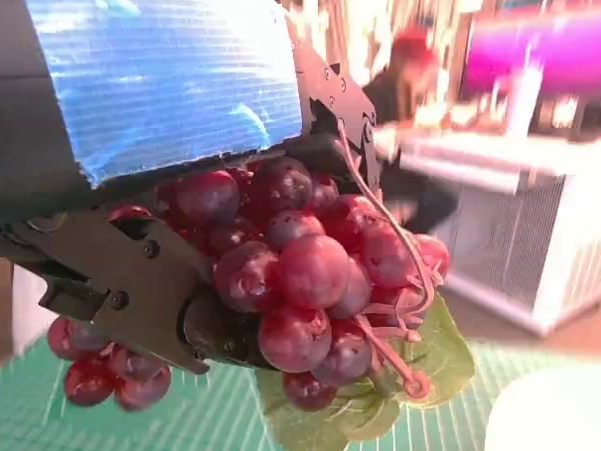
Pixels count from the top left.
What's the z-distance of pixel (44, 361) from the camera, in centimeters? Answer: 29.9 cm
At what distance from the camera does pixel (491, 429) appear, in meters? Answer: 0.177 m
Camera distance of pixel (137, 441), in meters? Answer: 0.233 m
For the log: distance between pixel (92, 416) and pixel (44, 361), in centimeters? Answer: 8.3 cm
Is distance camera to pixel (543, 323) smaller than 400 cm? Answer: yes
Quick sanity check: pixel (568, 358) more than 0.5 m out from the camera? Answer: no
